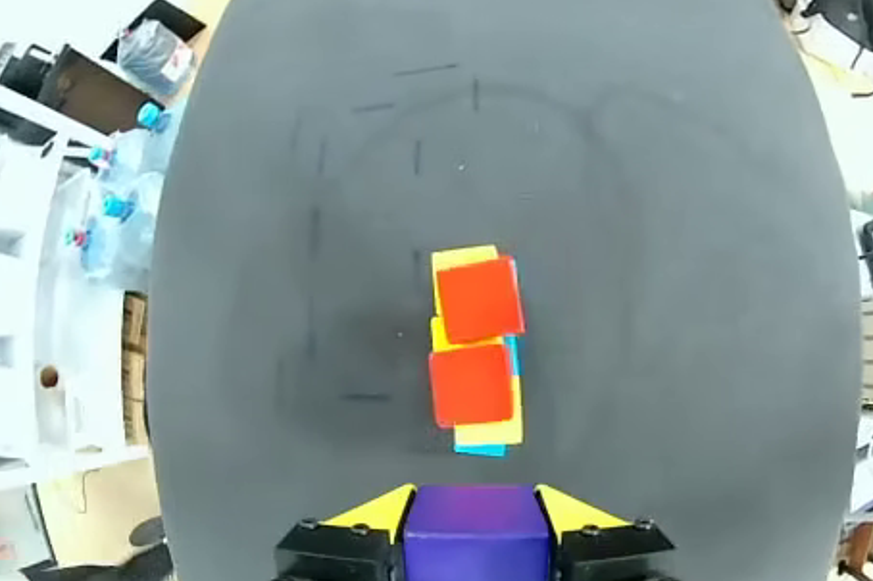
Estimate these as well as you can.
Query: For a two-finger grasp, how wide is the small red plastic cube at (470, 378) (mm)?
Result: Around 31 mm
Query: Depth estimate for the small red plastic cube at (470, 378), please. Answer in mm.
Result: Around 155 mm
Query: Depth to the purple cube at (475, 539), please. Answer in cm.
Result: Around 7.7 cm
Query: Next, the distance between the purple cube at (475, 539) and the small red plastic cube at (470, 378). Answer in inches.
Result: Around 3.2 in
